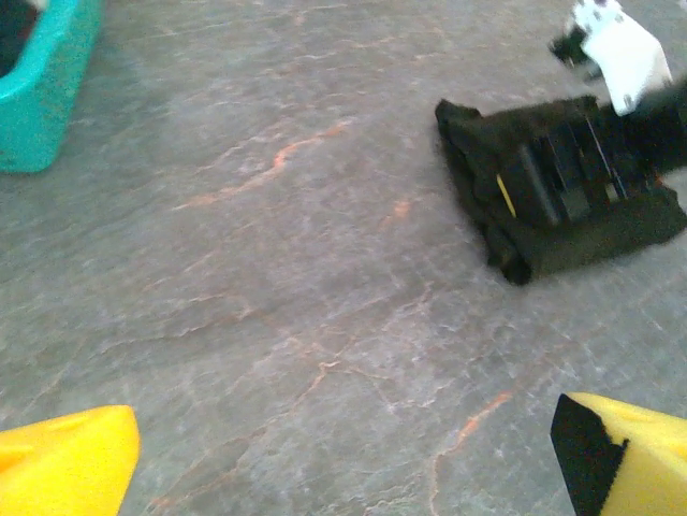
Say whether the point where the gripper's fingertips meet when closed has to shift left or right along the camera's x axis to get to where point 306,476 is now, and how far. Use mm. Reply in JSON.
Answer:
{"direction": "left", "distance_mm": 21}

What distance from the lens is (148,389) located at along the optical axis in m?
0.265

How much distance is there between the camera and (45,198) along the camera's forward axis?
31.4 cm

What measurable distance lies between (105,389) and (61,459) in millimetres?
220

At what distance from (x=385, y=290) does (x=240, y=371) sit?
122 mm

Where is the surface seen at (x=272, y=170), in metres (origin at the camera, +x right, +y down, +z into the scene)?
(-0.056, -0.076, 0.361)

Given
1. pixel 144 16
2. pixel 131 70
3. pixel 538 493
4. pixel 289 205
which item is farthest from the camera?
pixel 144 16

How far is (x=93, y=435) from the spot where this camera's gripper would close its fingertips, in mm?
50

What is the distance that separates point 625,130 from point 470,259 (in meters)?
0.139

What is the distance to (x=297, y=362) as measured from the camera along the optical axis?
0.947 ft

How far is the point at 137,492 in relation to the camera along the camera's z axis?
0.239m

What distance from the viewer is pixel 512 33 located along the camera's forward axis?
0.520m

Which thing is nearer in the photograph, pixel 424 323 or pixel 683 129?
pixel 683 129

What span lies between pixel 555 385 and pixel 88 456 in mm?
318

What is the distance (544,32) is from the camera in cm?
53.3

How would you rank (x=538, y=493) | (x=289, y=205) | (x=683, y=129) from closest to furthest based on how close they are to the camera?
(x=683, y=129) → (x=538, y=493) → (x=289, y=205)

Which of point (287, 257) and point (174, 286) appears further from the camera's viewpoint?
point (287, 257)

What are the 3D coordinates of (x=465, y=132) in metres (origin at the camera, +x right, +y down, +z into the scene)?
(0.112, -0.111, 0.371)

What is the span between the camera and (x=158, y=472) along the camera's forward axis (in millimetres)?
245

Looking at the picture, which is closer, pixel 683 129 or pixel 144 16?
pixel 683 129

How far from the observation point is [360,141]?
39.3cm

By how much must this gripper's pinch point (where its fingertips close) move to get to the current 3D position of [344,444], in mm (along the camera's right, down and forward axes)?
(3, 84, 176)

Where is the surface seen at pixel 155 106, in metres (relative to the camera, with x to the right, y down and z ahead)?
(-0.162, -0.135, 0.372)

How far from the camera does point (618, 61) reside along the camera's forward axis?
10.79 inches

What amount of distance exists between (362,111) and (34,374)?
33.9 cm

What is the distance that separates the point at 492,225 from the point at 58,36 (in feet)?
1.069

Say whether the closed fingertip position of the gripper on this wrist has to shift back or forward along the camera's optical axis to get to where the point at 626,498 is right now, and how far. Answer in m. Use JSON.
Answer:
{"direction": "back", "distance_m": 0.022}
